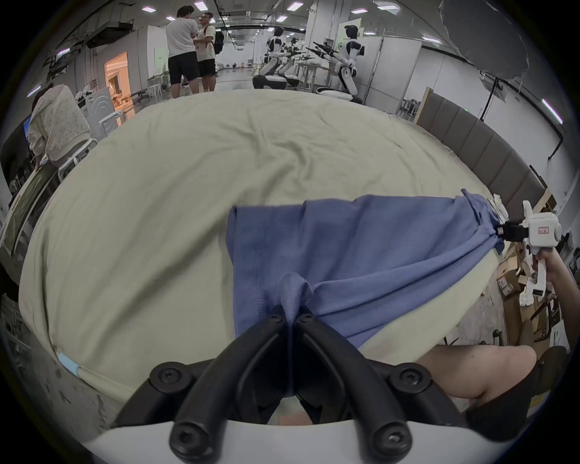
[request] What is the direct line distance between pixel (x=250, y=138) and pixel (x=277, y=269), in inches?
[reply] I get 10.2 in.
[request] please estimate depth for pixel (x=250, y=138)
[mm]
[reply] Around 286 mm.
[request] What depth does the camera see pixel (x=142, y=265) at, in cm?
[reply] It's 11.9 cm away.
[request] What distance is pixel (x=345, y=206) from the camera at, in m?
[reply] Approximately 0.197 m.
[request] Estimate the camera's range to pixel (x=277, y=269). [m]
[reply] The camera is 0.146 m from pixel (x=277, y=269).
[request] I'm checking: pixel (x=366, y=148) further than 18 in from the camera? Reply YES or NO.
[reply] NO
